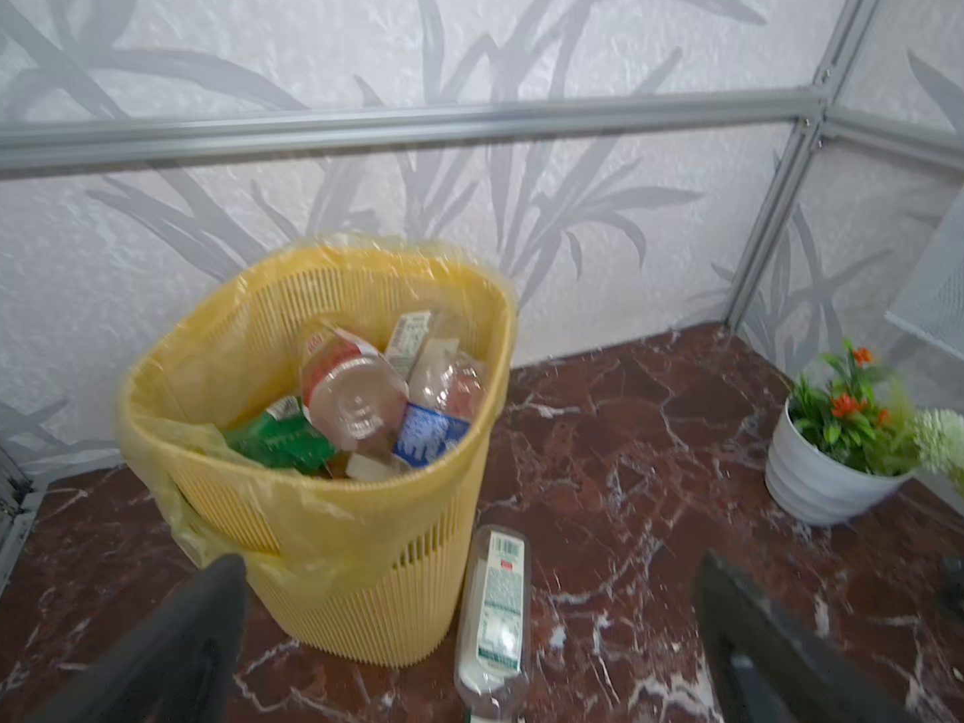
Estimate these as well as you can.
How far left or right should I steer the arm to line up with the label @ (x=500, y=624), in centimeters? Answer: right: 3.2
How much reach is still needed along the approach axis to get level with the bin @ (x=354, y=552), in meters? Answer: 0.109
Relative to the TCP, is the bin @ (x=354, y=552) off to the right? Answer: No.
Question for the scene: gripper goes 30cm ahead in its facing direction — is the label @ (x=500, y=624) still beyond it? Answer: No.
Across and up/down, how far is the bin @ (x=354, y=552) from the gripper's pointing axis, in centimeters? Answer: left: 6.2, then down: 13.0
